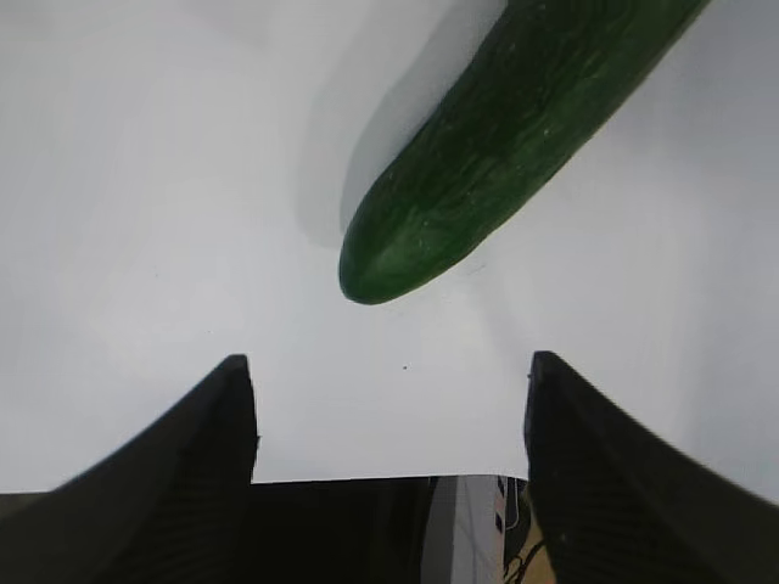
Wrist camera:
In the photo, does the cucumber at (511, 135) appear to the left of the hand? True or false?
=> false
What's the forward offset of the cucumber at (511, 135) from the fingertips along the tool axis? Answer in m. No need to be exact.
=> 0.05 m along the approach axis.
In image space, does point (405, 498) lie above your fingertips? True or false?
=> False.
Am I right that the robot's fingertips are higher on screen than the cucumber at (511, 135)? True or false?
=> False.
